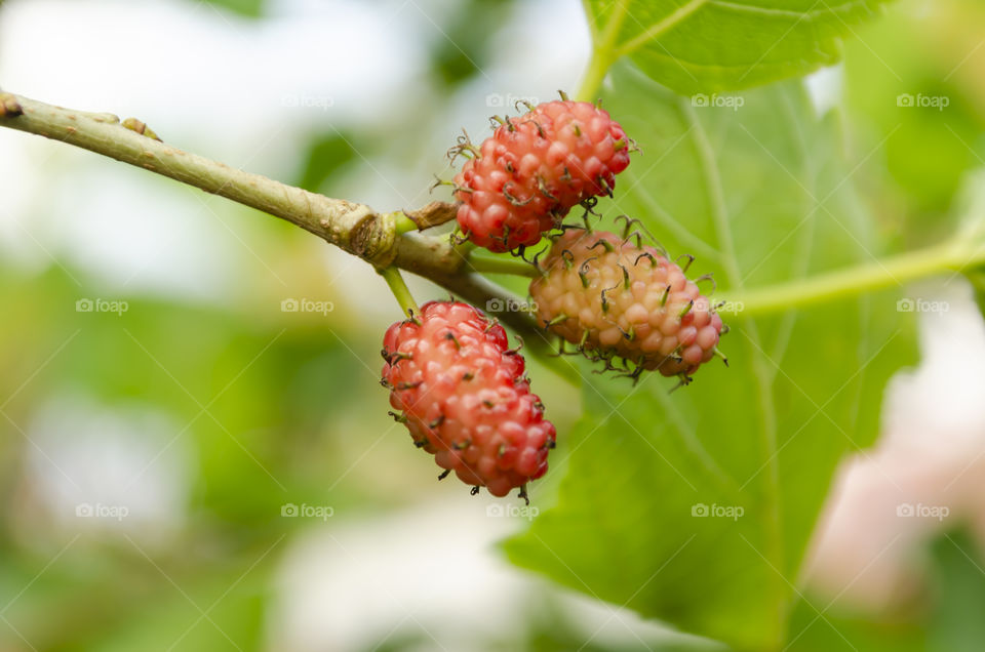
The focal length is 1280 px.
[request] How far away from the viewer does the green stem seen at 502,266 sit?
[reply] 0.126 m.
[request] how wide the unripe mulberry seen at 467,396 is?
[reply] 0.012 m.
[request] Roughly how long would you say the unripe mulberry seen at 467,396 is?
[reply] 0.019 m.
